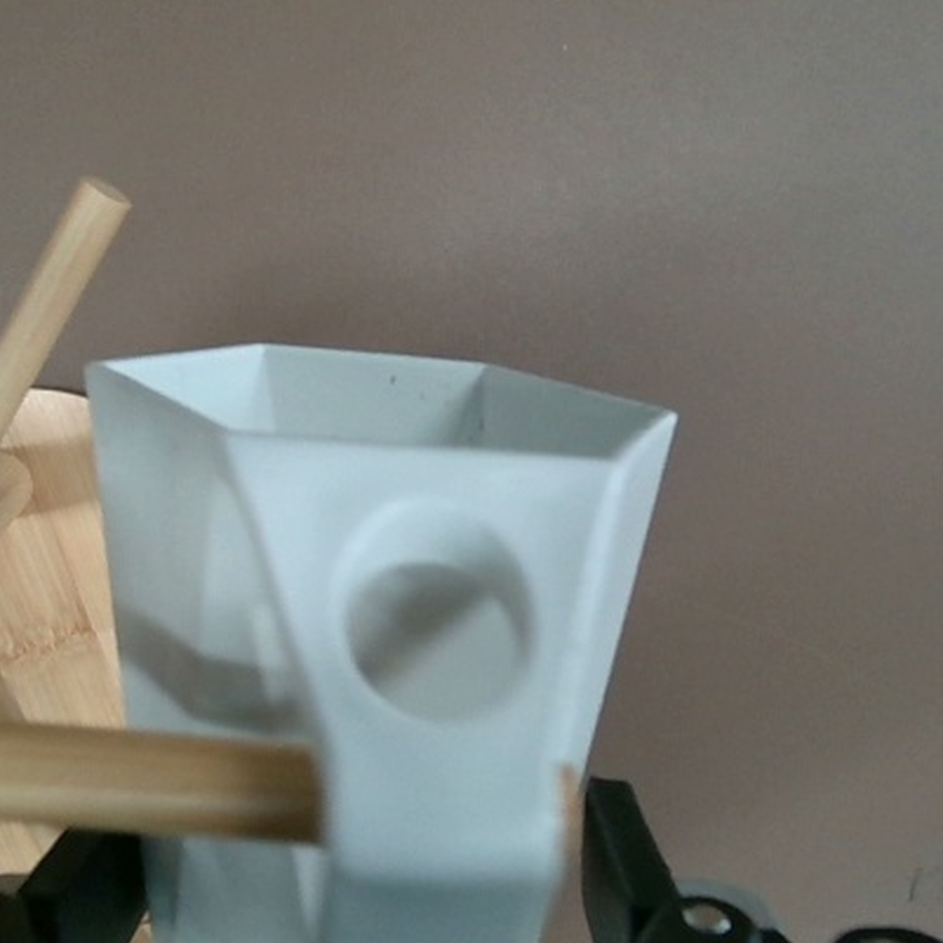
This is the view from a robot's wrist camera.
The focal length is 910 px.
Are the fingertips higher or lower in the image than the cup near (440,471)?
lower

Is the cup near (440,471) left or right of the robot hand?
right

